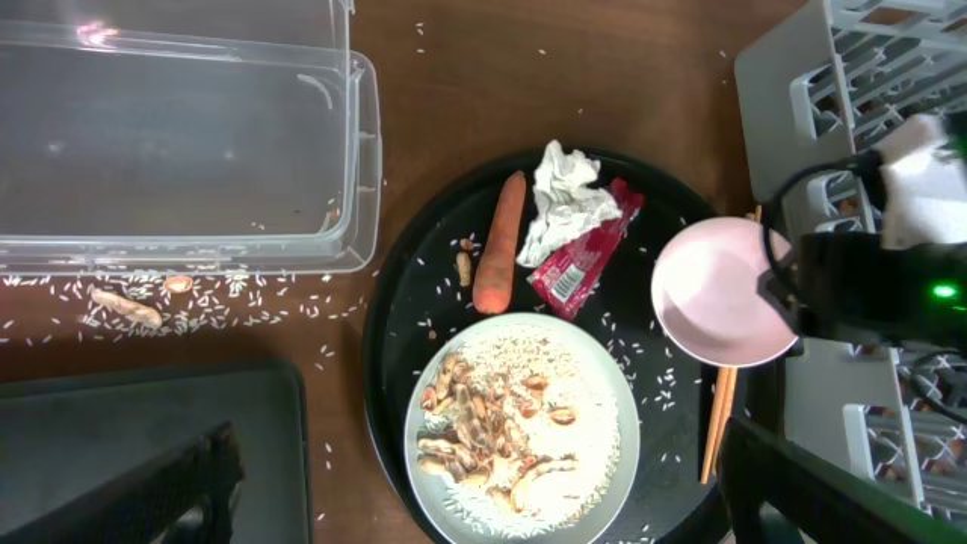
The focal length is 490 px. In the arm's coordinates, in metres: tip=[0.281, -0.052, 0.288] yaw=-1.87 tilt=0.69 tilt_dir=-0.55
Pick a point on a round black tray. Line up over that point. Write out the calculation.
Round black tray: at (673, 511)
Spot straight below the gripper: (403, 393)
Offset right in the image ≈ 0.228 m
Offset up in the image ≈ -0.096 m
Image right, in the arm's axes = (cos(yaw), sin(yaw)) = (cos(-1.87), sin(-1.87)) = (-0.295, -0.956)
Image up, in the arm's axes = (-sin(yaw), cos(yaw)) = (0.956, -0.295)
Move = offset right × image right + offset up × image up = 0.228 × (-0.295, -0.956) + (-0.096) × (0.956, -0.295) = (-0.159, -0.190) m
New position = tip + move = (0.281, -0.052) + (-0.159, -0.190) = (0.122, -0.242) m
Length of the move = √((-0.159)² + (-0.190)²) = 0.248 m
Lined up already (within 0.02 m)? 0.248 ≥ 0.02, so no
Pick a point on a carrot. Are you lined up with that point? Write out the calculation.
Carrot: at (494, 271)
Spot straight below the gripper: (403, 393)
Offset right in the image ≈ 0.064 m
Offset up in the image ≈ 0.094 m
Image right, in the arm's axes = (cos(yaw), sin(yaw)) = (cos(-1.87), sin(-1.87)) = (-0.295, -0.956)
Image up, in the arm's axes = (-sin(yaw), cos(yaw)) = (0.956, -0.295)
Move = offset right × image right + offset up × image up = 0.064 × (-0.295, -0.956) + 0.094 × (0.956, -0.295) = (0.071, -0.089) m
New position = tip + move = (0.281, -0.052) + (0.071, -0.089) = (0.352, -0.141) m
Length of the move = √(0.071² + (-0.089)²) = 0.114 m
Lined up (within 0.02 m)? 0.114 ≥ 0.02, so no
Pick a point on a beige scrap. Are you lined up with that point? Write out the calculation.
Beige scrap: at (142, 315)
Spot straight below the gripper: (403, 393)
Offset right in the image ≈ -0.191 m
Offset up in the image ≈ 0.053 m
Image right, in the arm's axes = (cos(yaw), sin(yaw)) = (cos(-1.87), sin(-1.87)) = (-0.295, -0.956)
Image up, in the arm's axes = (-sin(yaw), cos(yaw)) = (0.956, -0.295)
Move = offset right × image right + offset up × image up = -0.191 × (-0.295, -0.956) + 0.053 × (0.956, -0.295) = (0.107, 0.167) m
New position = tip + move = (0.281, -0.052) + (0.107, 0.167) = (0.388, 0.115) m
Length of the move = √(0.107² + 0.167²) = 0.198 m
Lined up (within 0.02 m)? 0.198 ≥ 0.02, so no
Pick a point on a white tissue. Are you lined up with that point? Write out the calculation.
White tissue: at (576, 206)
Spot straight below the gripper: (403, 393)
Offset right in the image ≈ 0.133 m
Offset up in the image ≈ 0.154 m
Image right, in the arm's axes = (cos(yaw), sin(yaw)) = (cos(-1.87), sin(-1.87)) = (-0.295, -0.956)
Image up, in the arm's axes = (-sin(yaw), cos(yaw)) = (0.956, -0.295)
Move = offset right × image right + offset up × image up = 0.133 × (-0.295, -0.956) + 0.154 × (0.956, -0.295) = (0.108, -0.173) m
New position = tip + move = (0.281, -0.052) + (0.108, -0.173) = (0.389, -0.225) m
Length of the move = √(0.108² + (-0.173)²) = 0.204 m
Lined up (within 0.02 m)? 0.204 ≥ 0.02, so no
